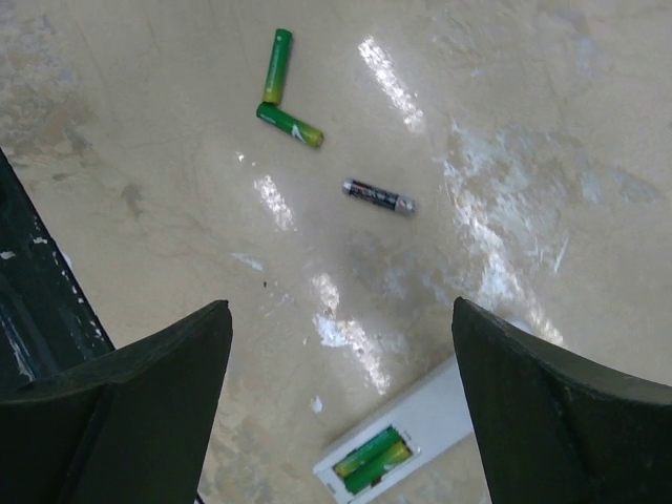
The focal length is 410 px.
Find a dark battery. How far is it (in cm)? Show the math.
Pixel: (358, 189)
Endpoints: (342, 185), (415, 209)
Size in pixels = √((415 - 342)² + (209 - 185)²) = 77 px
True size ≈ 4.4 cm
Depth = focal length × true size / size in pixels = 410 × 4.4 / 77 = 23.4 cm
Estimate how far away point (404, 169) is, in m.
0.243
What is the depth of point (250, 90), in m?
0.257
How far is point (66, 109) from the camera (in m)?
0.282
